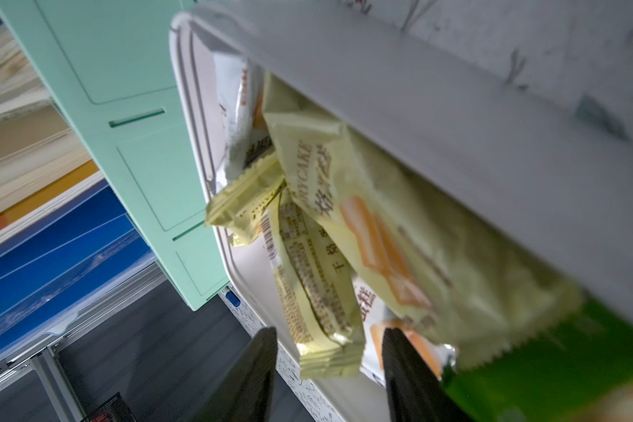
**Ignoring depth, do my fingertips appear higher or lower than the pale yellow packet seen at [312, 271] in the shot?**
Lower.

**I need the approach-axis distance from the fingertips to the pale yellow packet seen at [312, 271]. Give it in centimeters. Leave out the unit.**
1.2

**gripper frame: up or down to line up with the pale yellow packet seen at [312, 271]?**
up

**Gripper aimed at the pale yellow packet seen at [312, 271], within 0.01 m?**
No.

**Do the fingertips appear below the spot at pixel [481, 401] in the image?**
No.

